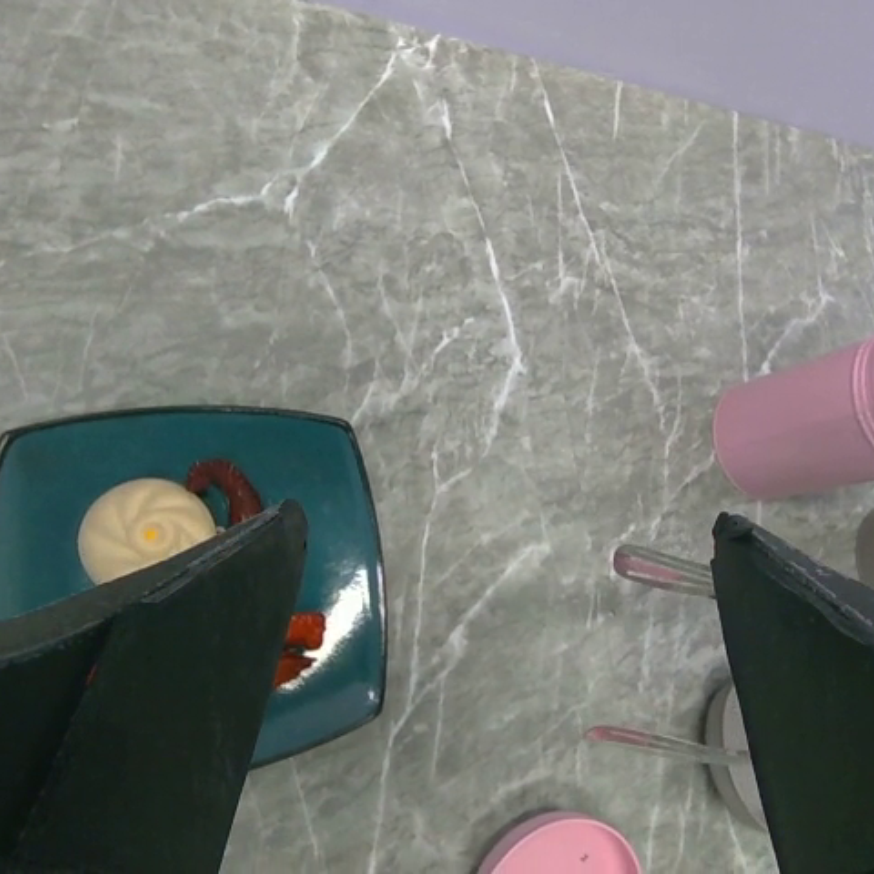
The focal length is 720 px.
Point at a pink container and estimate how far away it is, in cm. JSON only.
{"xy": [871, 410], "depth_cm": 47.6}
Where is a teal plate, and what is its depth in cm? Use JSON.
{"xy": [53, 468], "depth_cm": 33.6}
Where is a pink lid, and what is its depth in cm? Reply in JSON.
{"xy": [556, 842], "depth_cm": 43.4}
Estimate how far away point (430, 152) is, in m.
0.511
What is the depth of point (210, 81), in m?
0.436
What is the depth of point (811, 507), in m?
0.646
